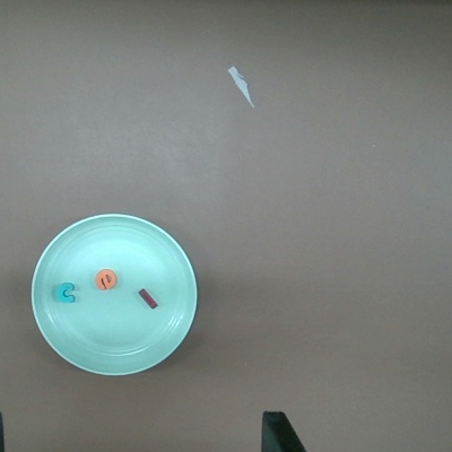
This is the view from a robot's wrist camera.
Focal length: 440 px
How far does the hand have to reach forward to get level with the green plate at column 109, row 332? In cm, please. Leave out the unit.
38.1

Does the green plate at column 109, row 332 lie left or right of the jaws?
left

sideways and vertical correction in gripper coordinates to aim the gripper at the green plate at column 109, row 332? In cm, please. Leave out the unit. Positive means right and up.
(-5.6, -6.8)

